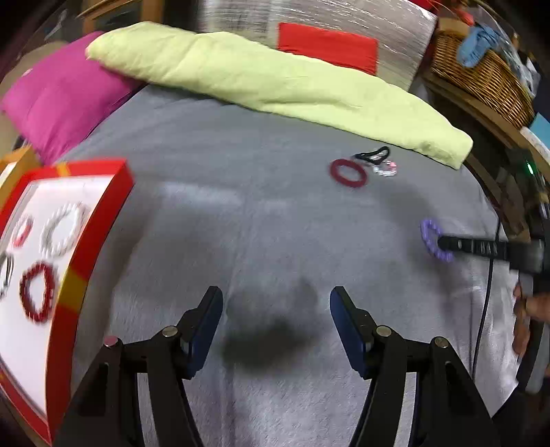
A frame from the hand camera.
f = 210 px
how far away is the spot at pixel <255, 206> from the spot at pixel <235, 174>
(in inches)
1.9 inches
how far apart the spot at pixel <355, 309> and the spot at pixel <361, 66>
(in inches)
34.6 inches
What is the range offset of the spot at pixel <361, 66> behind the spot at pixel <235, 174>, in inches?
13.8 inches
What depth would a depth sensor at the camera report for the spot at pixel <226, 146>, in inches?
9.3 inches
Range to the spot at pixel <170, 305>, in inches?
4.9 inches
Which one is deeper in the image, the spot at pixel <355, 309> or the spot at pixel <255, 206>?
the spot at pixel <255, 206>
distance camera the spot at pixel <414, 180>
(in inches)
11.0 inches
